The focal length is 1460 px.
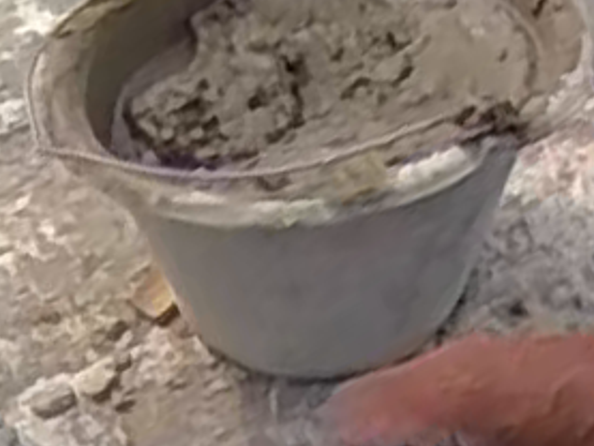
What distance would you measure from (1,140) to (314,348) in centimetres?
32.0

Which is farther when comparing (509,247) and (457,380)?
(509,247)

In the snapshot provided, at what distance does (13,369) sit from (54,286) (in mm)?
69

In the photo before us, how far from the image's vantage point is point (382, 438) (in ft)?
1.74

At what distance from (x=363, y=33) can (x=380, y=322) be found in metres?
0.16

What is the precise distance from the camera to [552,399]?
1.697 ft

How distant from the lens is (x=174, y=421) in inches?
28.90

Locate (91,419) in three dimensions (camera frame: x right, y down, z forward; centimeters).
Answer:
(-10.4, 9.9, 73.3)

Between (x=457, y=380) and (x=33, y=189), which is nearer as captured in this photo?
(x=457, y=380)

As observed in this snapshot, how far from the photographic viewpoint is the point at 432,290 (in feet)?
2.39

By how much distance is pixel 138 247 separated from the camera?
0.84m

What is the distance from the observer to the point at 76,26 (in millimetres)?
701

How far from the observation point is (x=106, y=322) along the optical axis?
0.79 m

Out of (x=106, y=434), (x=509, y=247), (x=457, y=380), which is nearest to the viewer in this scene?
(x=457, y=380)

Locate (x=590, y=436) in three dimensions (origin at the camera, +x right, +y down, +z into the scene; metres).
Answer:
(0.104, 0.075, 0.512)

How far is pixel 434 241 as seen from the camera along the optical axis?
69.8 centimetres

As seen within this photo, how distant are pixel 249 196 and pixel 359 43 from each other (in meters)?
0.18

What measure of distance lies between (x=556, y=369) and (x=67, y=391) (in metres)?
0.31

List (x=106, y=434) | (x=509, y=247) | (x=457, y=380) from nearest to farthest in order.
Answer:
(x=457, y=380), (x=106, y=434), (x=509, y=247)

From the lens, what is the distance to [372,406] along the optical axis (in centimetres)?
54.1

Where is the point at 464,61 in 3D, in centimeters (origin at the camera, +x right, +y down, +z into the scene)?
(8.4, -8.1, 73.6)

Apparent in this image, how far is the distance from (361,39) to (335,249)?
15.4cm
